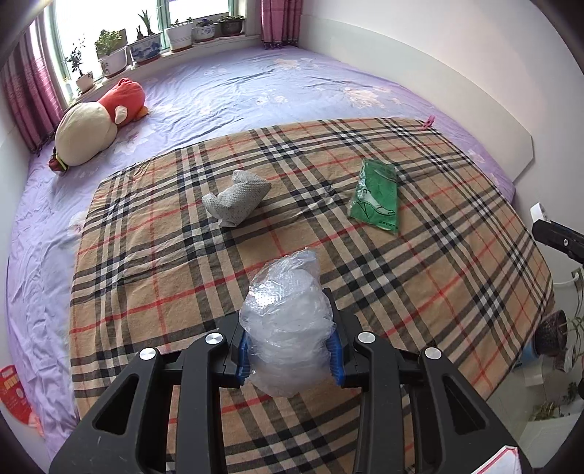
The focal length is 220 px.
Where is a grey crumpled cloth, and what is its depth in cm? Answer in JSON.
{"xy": [237, 199], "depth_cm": 16.6}
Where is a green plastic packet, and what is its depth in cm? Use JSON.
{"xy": [376, 197], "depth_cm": 19.4}
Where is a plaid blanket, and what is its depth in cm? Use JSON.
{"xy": [183, 277], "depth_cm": 15.5}
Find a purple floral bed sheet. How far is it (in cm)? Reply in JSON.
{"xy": [256, 88], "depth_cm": 88.2}
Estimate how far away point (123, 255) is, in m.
0.163
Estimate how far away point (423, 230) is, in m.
0.185
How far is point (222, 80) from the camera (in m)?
0.937
